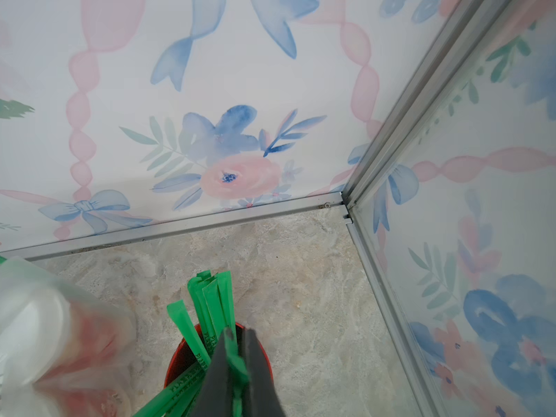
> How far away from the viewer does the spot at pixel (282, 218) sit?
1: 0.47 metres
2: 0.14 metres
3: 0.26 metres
1: 0.47 metres
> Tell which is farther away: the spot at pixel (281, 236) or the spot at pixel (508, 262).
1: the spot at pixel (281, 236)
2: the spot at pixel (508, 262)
1: the spot at pixel (281, 236)
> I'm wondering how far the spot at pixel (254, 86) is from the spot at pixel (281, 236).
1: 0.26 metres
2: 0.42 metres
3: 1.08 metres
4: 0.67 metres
1: 0.26 metres
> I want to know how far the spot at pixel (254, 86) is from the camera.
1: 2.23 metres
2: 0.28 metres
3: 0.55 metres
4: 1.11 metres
2: 0.28 metres
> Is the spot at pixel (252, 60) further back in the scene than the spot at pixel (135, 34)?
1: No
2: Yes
2: Yes
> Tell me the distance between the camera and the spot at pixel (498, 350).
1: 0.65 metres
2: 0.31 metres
2: 0.31 metres
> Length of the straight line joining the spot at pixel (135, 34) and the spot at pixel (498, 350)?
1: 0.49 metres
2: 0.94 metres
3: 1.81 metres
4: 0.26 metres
1: 0.49 metres
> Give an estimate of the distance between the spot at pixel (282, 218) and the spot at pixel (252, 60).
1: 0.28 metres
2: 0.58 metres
1: 0.28 metres
